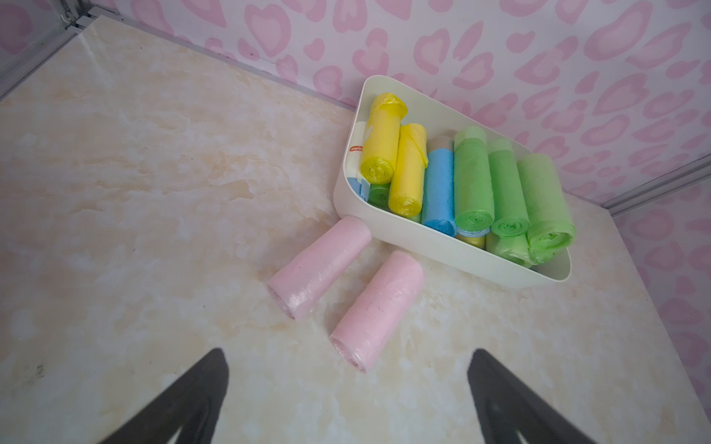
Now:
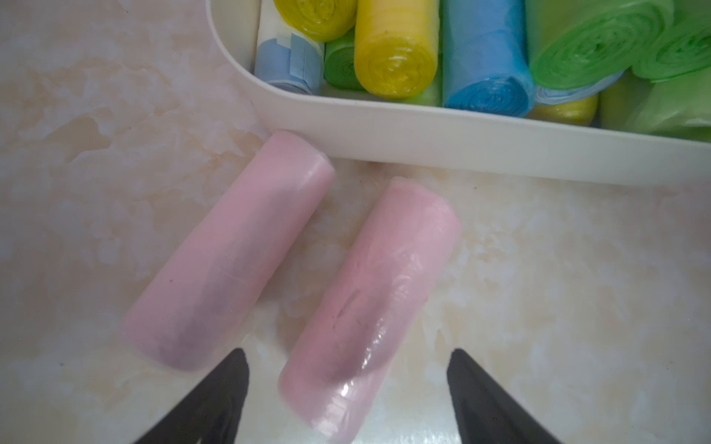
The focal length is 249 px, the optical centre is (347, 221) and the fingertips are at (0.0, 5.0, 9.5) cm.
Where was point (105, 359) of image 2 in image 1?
[228, 310]
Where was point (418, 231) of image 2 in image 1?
[407, 274]
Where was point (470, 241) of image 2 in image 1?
[427, 295]
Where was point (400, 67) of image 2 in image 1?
[407, 205]
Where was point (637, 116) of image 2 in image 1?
[495, 248]
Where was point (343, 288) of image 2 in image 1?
[371, 293]
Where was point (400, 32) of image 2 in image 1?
[410, 194]
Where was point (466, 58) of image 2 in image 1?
[432, 209]
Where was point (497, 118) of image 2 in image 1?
[442, 234]
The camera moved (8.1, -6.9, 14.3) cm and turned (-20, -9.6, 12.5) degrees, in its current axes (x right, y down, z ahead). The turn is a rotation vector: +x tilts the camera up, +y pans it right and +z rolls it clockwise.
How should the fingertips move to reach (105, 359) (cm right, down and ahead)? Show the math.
In image 1: (228, 310)
Lens distortion: small
Corrected for the turn = (228, 310) rotated by (20, 9.6, -12.5) degrees = (292, 234)
Disparity in x = 292 − 105 = 187 px
Pixels from centre = 292 − 347 = -55 px
Depth = (focal length × move right − pixels from centre × move ahead) ÷ disparity = (249 × 8.1 − (-55) × 14.3) ÷ 187 = (2016.9 − (-786.5)) ÷ 187 = 2803.4 ÷ 187 = 15.0 cm
Right of the camera ≈ -14.7 cm
Down from the camera ≈ 7.9 cm
Offset = (right, down, depth) − fingertips = (-14.7, 7.9, 15.0) − (0.0, 5.0, 9.5) = (-14.7, 2.9, 5.5) cm
Would closing now pinch that exact spot? no
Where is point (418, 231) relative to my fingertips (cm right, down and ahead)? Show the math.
In image 1: (407, 274)
Lens distortion: small, but non-square pixels can throw off triangulation
Depth ≈ 13.7 cm
Right of the camera = (x − centre x) × depth ÷ focal length = (418 − 347) × 13.7 ÷ 249 = 3.9 cm
Down from the camera = (y − centre y) × depth ÷ focal length = (231 − 221) × 13.7 ÷ 249 = 0.6 cm
Offset = (right, down, depth) − fingertips = (3.9, 0.6, 13.7) − (0.0, 5.0, 9.5) = (3.9, -4.4, 4.2) cm
Would closing now pinch that exact spot? no
